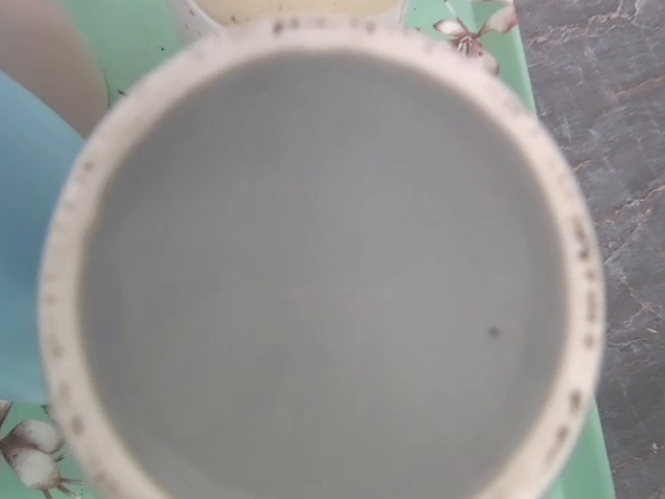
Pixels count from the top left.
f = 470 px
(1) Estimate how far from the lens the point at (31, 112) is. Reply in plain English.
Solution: The camera is separated from the point at (31, 112) by 0.116 m.
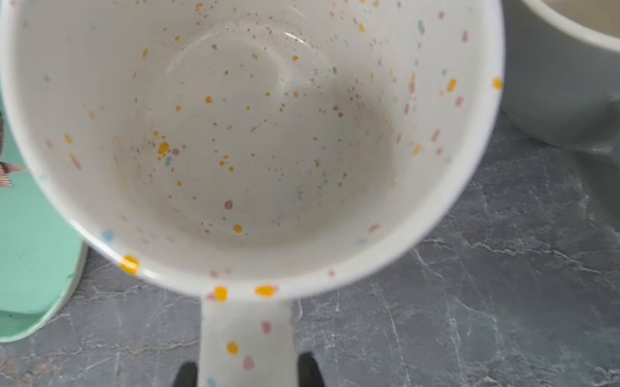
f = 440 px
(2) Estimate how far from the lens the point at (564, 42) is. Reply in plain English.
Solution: The camera is separated from the point at (564, 42) by 0.127 m.
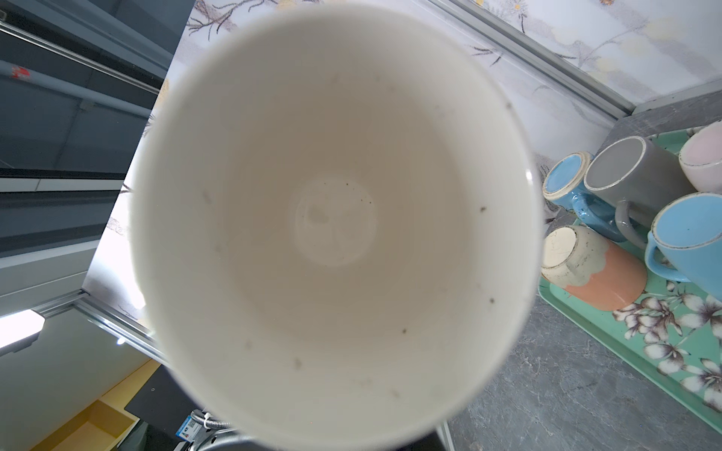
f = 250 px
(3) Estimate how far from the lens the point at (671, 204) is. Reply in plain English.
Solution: The camera is separated from the point at (671, 204) by 0.249 m.
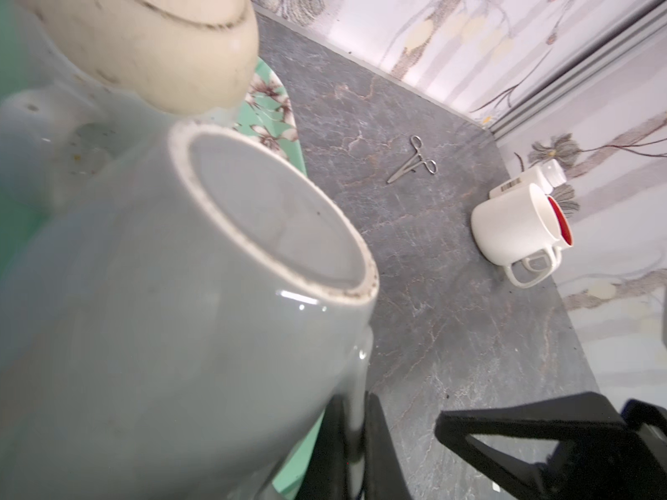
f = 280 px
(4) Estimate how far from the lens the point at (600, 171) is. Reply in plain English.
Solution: The camera is separated from the point at (600, 171) by 0.538 m.
